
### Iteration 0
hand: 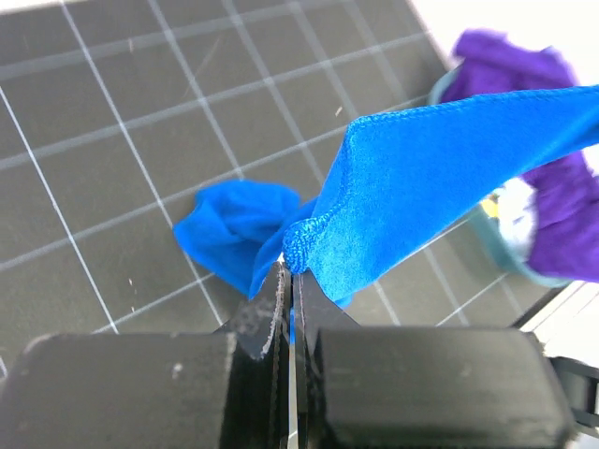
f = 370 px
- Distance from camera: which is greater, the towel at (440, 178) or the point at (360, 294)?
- the point at (360, 294)
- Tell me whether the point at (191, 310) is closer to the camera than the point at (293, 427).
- no
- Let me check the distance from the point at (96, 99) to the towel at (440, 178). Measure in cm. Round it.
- approx. 44 centimeters

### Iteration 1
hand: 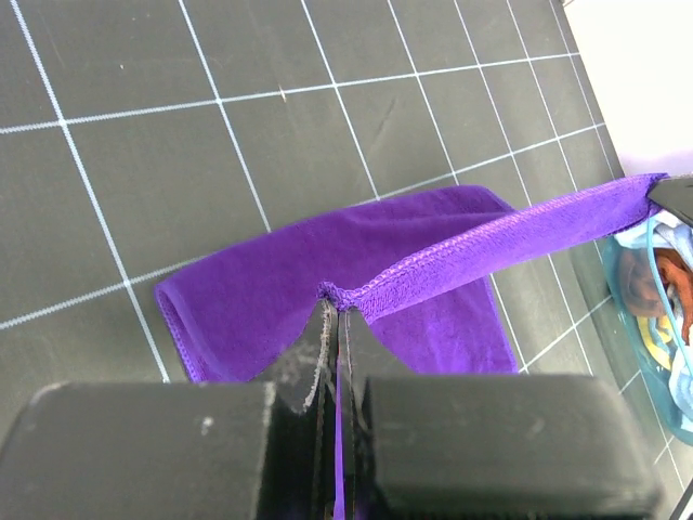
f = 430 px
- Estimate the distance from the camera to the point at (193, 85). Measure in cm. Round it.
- approx. 31 centimeters
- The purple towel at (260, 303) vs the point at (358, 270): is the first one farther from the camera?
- no
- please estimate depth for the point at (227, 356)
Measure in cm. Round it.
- approx. 30 centimeters
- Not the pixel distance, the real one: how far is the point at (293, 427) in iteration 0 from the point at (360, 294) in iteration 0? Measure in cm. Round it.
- approx. 42 centimeters

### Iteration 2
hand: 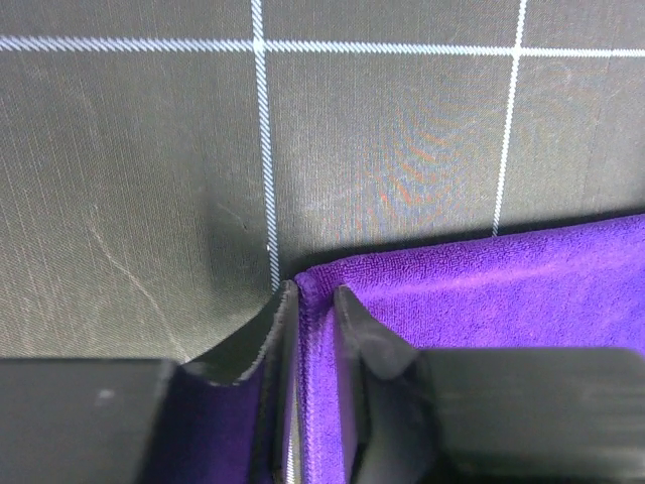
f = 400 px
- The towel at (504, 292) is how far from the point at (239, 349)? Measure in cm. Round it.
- approx. 15 centimeters

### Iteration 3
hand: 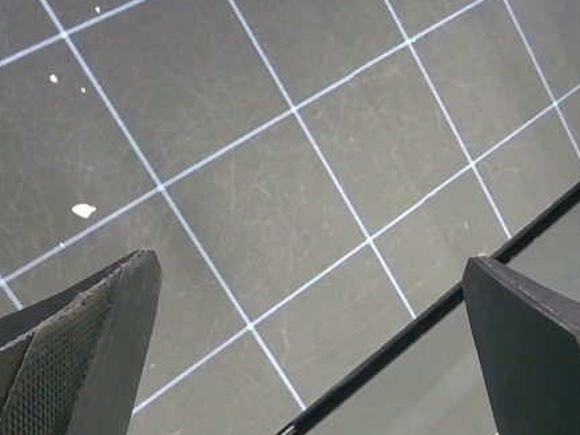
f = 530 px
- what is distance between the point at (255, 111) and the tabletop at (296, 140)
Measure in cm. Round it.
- approx. 3 centimeters
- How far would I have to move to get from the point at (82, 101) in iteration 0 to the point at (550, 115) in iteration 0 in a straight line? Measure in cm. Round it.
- approx. 49 centimeters
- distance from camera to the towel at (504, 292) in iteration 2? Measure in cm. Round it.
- approx. 19 centimeters
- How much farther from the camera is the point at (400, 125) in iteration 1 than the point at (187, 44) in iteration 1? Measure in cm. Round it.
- approx. 10 centimeters
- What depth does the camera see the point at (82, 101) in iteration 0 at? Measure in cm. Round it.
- approx. 45 centimeters
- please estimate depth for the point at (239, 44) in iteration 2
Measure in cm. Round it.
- approx. 12 centimeters
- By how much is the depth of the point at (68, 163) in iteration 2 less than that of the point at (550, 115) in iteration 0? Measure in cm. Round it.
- 5 centimeters
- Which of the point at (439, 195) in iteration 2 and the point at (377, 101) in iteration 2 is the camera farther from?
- the point at (439, 195) in iteration 2
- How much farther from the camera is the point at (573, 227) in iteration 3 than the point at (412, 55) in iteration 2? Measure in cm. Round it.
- 30 centimeters
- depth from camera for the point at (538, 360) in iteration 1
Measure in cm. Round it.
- approx. 46 centimeters
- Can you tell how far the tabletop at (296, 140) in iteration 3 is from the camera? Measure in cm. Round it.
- approx. 36 centimeters
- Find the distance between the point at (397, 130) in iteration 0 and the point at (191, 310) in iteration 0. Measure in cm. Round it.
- approx. 35 centimeters
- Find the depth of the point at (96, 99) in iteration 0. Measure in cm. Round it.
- approx. 45 centimeters
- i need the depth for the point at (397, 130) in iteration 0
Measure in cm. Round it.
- approx. 18 centimeters
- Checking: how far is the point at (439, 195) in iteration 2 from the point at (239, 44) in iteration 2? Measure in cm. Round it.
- approx. 10 centimeters
